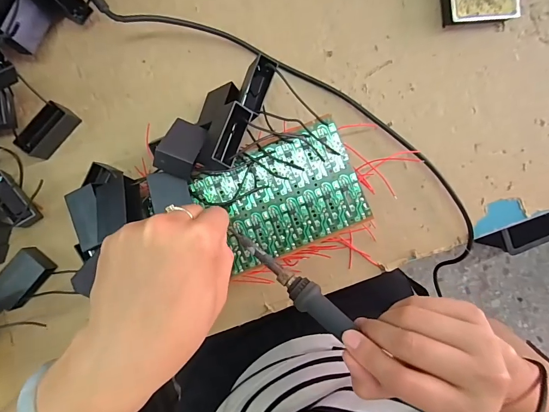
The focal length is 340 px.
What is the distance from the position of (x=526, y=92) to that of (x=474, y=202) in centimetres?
12.6

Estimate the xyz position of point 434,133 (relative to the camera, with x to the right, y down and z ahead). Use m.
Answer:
(0.162, -0.074, 0.346)

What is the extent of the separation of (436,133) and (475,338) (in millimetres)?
213

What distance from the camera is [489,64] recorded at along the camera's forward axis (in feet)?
1.14

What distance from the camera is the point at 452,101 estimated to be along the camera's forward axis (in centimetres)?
34.7

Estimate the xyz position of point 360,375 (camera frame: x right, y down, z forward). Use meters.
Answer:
(0.057, 0.111, 0.223)

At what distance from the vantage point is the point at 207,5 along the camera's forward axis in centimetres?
32.4

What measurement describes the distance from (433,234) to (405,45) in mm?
193

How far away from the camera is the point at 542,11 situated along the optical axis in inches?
13.96

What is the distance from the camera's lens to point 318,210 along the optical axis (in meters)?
0.28

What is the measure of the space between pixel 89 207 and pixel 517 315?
54.24 inches

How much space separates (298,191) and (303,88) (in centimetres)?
11.3

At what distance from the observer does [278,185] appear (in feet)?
0.93

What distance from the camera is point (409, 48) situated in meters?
0.34

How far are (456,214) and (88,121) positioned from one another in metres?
0.37

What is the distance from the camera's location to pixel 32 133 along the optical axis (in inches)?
11.24

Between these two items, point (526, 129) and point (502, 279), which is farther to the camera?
point (502, 279)

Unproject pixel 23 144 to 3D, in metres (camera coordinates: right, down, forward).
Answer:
(-0.209, -0.052, 0.284)

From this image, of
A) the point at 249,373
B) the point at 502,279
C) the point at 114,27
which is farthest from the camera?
the point at 502,279

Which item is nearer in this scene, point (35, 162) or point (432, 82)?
point (35, 162)

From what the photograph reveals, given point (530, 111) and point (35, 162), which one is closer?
point (35, 162)

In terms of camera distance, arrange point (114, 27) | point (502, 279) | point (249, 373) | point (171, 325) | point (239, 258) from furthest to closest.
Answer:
point (502, 279)
point (249, 373)
point (114, 27)
point (239, 258)
point (171, 325)

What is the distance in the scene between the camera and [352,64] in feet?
1.11
